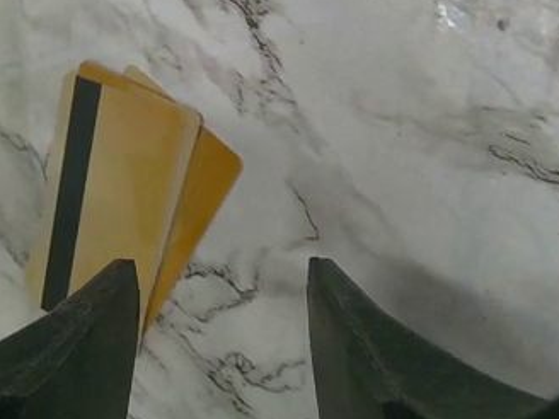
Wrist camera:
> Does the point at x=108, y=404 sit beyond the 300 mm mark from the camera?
no
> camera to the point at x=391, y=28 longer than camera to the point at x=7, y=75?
no
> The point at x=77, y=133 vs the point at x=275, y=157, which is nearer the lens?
the point at x=275, y=157
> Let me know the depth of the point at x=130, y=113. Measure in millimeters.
210 mm
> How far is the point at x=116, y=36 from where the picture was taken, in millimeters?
212 mm
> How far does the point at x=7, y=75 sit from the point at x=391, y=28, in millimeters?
150 mm
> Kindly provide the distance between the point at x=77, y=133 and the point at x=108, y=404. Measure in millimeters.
130 mm
